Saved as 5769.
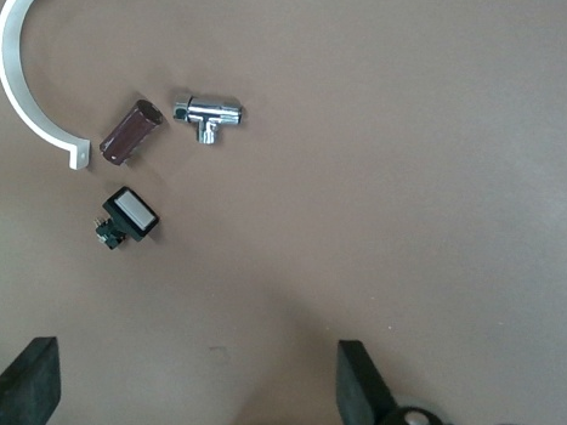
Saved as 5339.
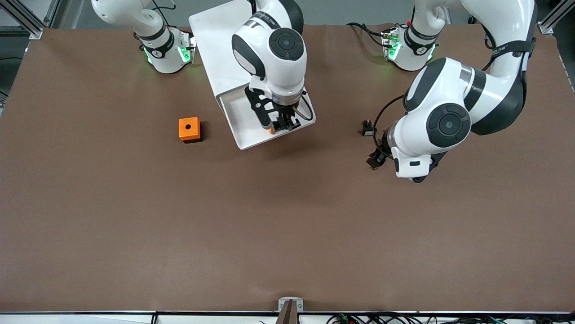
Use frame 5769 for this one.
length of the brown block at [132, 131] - 65mm
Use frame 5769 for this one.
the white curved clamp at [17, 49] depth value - 450mm
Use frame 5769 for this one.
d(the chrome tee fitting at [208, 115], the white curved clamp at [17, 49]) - 203mm
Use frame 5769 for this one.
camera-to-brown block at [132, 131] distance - 426mm
